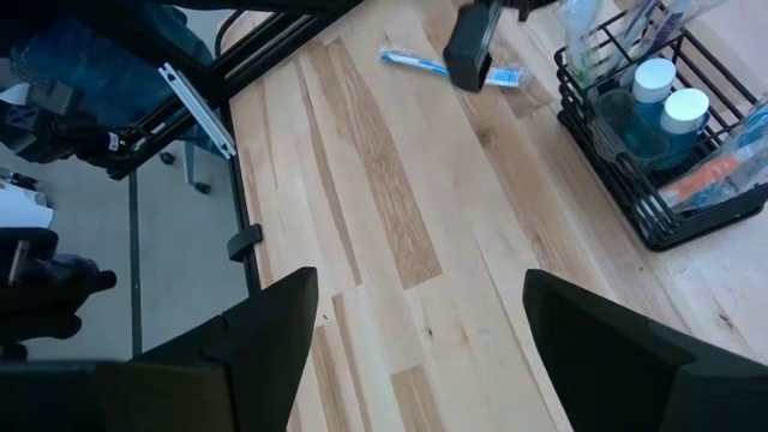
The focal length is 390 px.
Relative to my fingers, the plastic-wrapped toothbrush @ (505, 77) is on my right.
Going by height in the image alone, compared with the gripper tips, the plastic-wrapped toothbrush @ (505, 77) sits higher.
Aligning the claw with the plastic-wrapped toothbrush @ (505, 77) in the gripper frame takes 118mm to the right and 50mm up.
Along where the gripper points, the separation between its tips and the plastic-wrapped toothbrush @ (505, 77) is 344mm.
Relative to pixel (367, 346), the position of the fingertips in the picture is higher.
